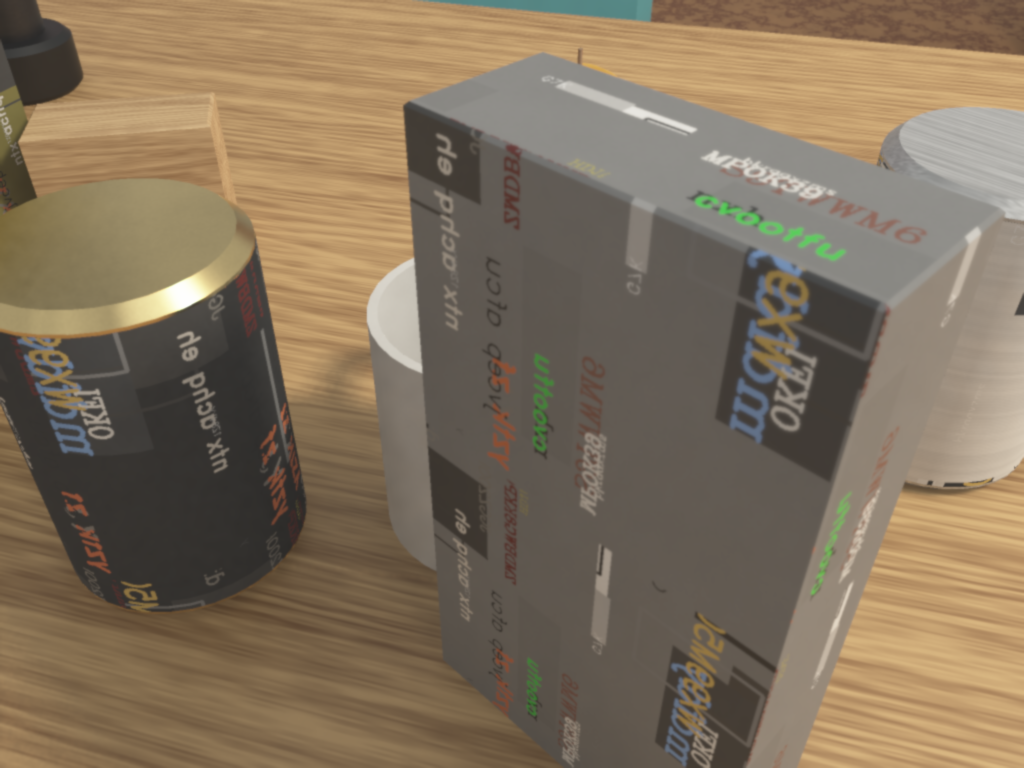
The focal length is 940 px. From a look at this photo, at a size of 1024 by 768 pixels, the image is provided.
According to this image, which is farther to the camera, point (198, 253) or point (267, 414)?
point (267, 414)

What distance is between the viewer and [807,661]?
7.07 inches

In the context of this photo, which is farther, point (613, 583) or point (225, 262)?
point (225, 262)

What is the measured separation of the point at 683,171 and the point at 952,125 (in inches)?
7.66

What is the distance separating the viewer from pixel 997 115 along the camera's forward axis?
30.1cm

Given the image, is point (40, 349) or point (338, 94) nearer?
point (40, 349)

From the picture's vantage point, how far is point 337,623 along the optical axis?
279 mm

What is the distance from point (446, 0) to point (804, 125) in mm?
1066

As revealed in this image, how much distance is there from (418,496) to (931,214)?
17.8cm

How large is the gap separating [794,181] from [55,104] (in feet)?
1.280

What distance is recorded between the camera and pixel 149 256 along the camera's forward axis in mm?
232

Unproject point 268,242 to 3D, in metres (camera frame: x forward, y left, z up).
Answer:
(0.452, 0.118, 0.068)

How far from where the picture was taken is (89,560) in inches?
10.52

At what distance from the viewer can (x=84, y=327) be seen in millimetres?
213

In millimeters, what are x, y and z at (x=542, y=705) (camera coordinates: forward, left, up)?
(236, -8, -81)

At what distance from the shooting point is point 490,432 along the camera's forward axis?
194 millimetres

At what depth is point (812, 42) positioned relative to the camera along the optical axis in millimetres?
673
